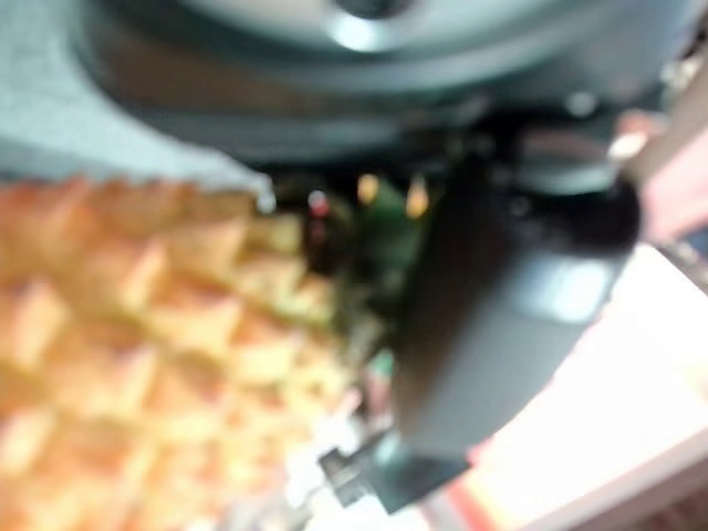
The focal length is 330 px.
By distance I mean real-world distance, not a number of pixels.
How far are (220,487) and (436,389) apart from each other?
0.060 m

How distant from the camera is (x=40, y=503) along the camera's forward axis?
0.203ft

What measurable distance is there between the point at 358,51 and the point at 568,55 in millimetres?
28

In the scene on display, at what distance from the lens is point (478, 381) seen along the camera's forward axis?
2.73 inches

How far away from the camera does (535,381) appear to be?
0.069 m

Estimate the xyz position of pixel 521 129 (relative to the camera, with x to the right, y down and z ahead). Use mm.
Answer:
(22, -22, 50)

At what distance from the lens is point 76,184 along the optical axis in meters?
0.076

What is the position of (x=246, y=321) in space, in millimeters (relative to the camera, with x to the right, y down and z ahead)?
(-28, 10, 75)

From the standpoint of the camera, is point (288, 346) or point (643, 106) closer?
point (643, 106)

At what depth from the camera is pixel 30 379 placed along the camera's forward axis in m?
0.063

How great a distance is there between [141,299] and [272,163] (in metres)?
0.040

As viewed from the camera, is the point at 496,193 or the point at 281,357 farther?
the point at 281,357

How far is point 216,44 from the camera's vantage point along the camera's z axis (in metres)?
0.045

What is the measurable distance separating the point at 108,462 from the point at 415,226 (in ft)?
0.283

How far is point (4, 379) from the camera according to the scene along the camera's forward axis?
6.1cm

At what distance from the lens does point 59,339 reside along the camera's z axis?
0.066 m

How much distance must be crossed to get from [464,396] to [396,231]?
4.7 cm

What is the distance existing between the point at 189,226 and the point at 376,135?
0.048m

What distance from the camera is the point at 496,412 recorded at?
0.258 ft

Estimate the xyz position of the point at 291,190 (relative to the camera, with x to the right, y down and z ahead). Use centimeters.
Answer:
(-2.2, -2.4, 9.2)
